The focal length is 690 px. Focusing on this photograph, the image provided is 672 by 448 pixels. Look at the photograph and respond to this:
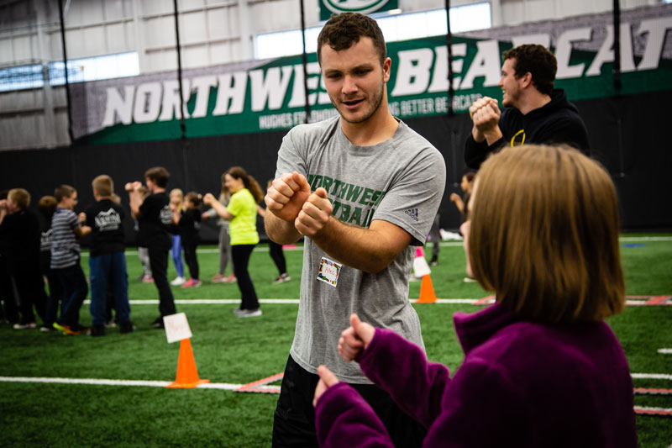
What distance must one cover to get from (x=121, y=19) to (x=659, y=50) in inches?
817

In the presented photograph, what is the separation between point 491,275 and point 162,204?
27.4 ft

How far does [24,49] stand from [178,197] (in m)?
18.3

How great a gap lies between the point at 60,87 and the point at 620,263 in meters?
25.8

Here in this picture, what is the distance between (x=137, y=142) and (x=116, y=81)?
7.12ft

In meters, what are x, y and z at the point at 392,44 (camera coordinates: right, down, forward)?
(1.65, -5.22, 20.03)

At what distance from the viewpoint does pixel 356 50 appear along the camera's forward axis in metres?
2.55

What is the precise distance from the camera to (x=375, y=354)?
1.74 metres

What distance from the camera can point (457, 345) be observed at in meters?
7.28

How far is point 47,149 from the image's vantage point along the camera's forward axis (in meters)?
24.4

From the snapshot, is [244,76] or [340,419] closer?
[340,419]

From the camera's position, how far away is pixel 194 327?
374 inches

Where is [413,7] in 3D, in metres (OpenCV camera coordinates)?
(2.77, -7.71, 24.52)

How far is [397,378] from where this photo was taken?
1756mm

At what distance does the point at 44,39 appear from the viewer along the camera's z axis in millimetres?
27406

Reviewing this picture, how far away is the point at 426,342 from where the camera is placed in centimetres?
750

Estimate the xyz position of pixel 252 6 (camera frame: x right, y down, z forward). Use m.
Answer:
(-3.27, -8.51, 26.88)

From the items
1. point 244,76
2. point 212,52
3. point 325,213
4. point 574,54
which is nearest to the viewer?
point 325,213

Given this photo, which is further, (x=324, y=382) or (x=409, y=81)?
(x=409, y=81)

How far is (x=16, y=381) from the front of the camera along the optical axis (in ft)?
23.8

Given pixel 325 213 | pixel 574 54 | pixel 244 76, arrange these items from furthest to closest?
1. pixel 244 76
2. pixel 574 54
3. pixel 325 213

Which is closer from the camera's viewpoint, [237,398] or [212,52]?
[237,398]

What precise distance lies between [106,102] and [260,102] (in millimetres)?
5700
